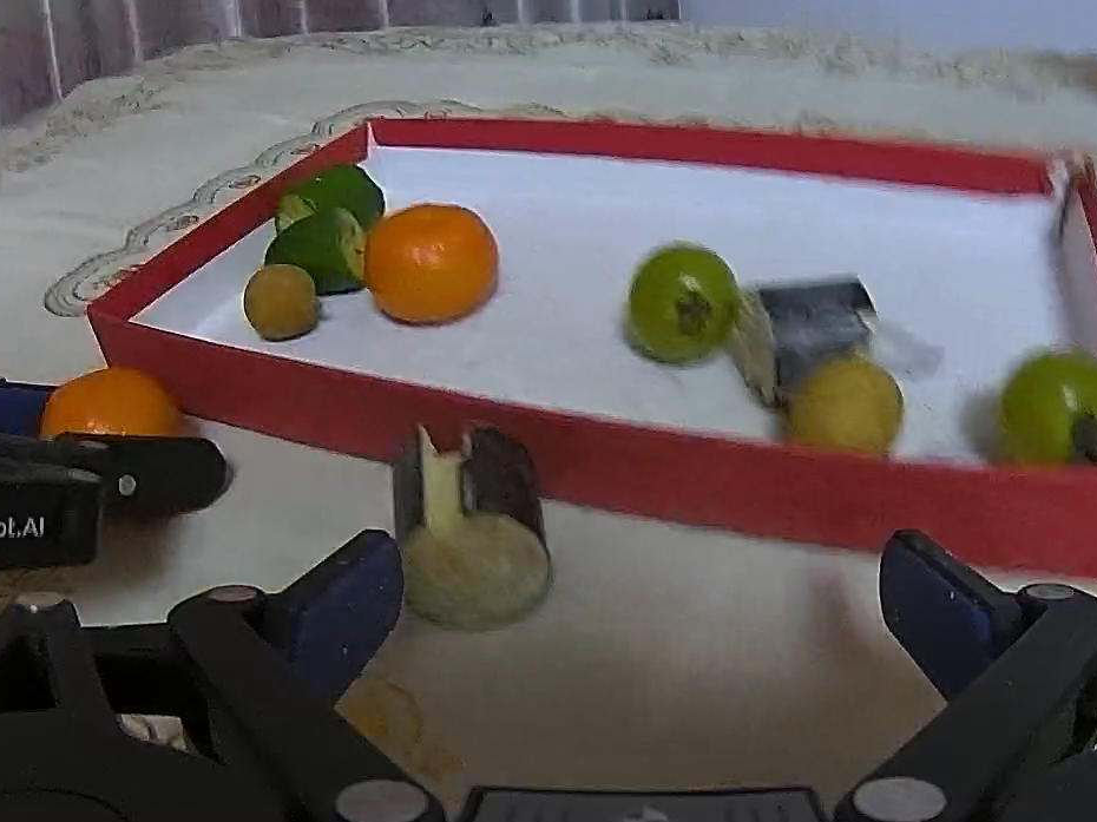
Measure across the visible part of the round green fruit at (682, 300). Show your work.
True span ~ 3.5 cm
Edges: (682, 244), (682, 362)
Span in the image = 362 - 244 = 118 px
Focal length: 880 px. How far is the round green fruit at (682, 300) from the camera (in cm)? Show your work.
Distance = focal length * true span / span in the image = 880 * 3.5 / 118 = 26.1 cm
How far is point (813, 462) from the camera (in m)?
0.184
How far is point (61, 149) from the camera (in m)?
0.535
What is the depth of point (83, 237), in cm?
38.7
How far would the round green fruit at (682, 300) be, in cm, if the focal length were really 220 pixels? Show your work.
Distance = focal length * true span / span in the image = 220 * 3.5 / 118 = 6.5 cm
